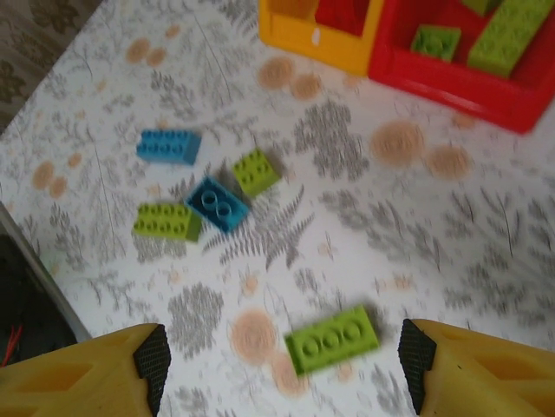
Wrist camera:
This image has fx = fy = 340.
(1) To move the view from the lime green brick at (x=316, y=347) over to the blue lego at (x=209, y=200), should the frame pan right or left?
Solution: Left.
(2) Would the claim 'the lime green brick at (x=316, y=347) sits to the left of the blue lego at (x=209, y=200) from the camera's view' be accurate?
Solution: No.
